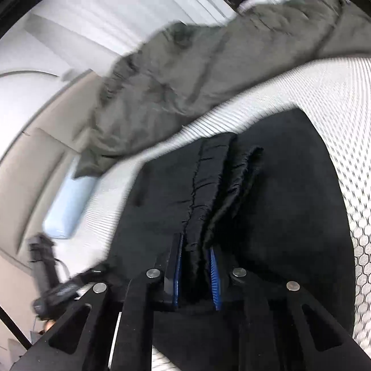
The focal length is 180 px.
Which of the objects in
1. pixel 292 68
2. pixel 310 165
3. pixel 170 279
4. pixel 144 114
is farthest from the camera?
pixel 144 114

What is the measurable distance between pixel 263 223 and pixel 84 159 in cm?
83.9

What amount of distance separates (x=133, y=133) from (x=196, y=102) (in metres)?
0.228

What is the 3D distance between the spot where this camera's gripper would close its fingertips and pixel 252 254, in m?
0.055

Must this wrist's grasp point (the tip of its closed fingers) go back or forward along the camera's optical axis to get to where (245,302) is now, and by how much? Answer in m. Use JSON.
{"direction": "back", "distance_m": 0.072}

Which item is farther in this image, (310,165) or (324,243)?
(310,165)

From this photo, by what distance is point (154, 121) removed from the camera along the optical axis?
0.470 m

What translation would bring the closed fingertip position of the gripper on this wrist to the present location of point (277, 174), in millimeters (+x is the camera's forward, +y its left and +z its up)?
(36, -87, 56)

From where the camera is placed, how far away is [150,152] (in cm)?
50.4

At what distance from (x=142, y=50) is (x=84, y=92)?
1.116 m

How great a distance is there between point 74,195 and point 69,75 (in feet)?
5.176

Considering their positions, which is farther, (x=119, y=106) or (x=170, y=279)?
(x=119, y=106)

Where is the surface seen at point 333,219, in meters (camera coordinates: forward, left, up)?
(0.104, -0.121, -0.026)

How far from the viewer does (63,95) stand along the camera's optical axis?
46.81 inches

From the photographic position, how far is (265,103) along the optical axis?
277 millimetres

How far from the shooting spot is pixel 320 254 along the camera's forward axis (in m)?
0.098

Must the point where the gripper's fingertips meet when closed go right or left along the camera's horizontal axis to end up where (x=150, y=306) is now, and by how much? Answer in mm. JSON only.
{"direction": "left", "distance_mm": 20}

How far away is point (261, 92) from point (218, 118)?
0.113 metres

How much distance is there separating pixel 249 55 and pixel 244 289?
470mm

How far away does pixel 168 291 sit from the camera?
6.7 centimetres

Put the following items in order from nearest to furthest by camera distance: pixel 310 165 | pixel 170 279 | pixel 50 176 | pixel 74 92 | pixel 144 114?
pixel 170 279 → pixel 310 165 → pixel 144 114 → pixel 50 176 → pixel 74 92

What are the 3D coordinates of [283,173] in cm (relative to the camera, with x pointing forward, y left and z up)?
(15.8, -9.9, 1.3)

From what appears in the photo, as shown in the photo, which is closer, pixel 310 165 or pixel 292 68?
pixel 310 165

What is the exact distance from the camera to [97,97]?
0.701 m

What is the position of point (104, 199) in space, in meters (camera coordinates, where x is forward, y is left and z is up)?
(0.523, 0.260, -0.041)

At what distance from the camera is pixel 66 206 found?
680 mm

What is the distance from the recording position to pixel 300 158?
15.3 cm
